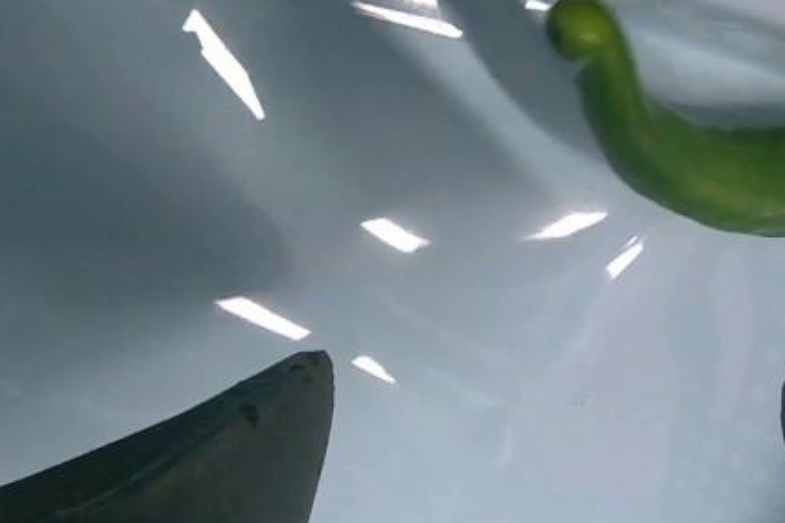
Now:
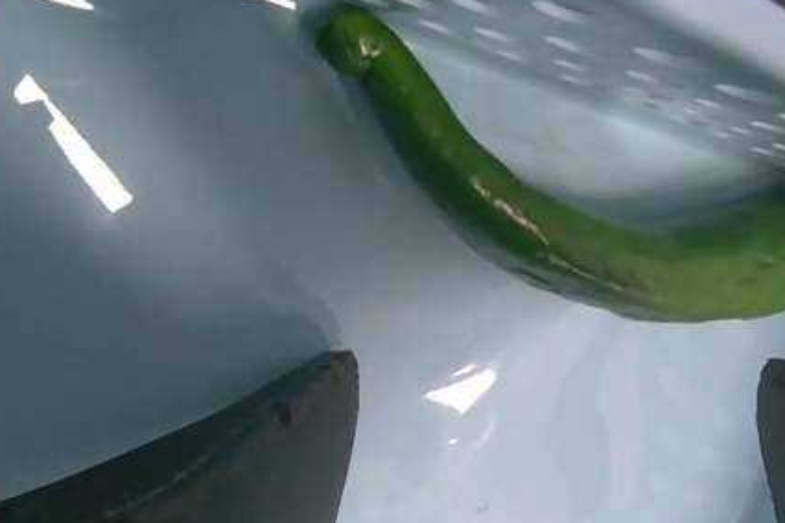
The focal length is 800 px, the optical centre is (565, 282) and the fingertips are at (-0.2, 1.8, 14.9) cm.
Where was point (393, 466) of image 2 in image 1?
[499, 357]
